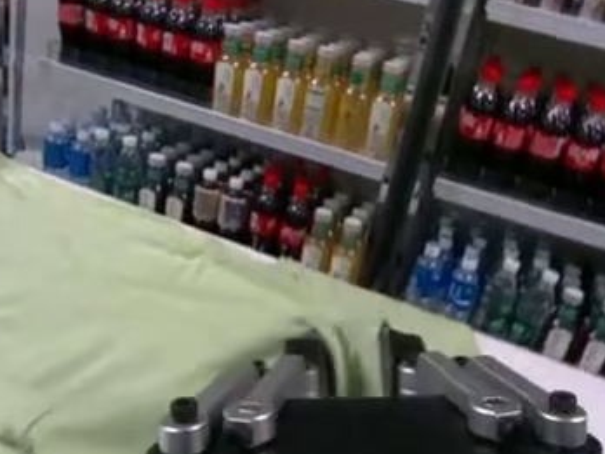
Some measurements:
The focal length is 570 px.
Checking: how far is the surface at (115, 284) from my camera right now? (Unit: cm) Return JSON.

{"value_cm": 45}

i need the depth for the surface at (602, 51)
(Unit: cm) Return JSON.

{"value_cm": 124}

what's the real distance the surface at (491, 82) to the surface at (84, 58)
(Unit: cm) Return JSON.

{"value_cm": 95}

